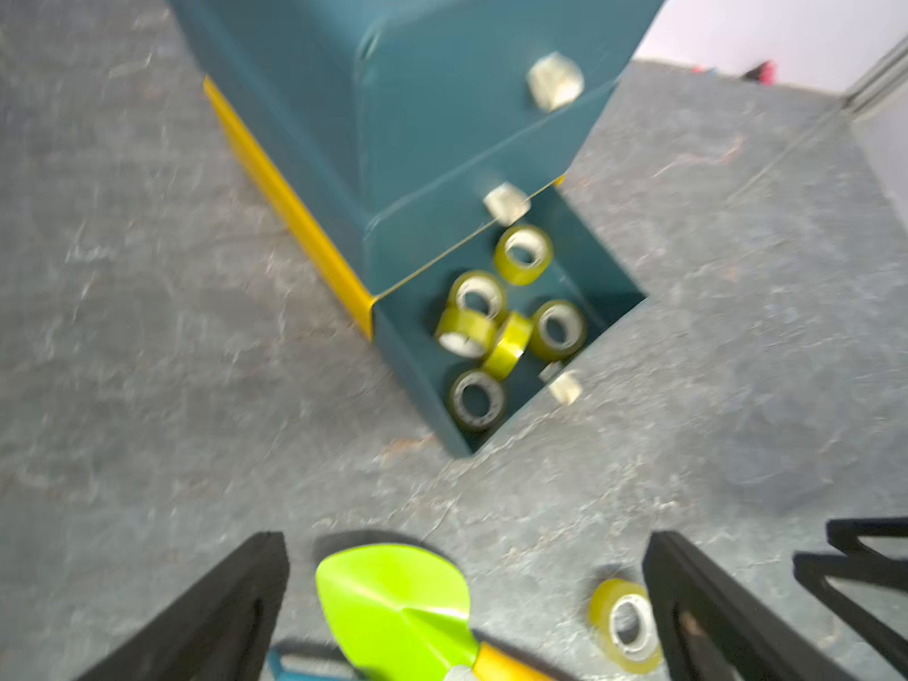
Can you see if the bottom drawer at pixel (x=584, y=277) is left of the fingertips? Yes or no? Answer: No
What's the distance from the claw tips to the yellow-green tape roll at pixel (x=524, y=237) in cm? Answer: 29 cm
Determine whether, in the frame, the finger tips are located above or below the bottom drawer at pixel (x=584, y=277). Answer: Below
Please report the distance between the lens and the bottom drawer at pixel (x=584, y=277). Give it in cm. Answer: 34 cm
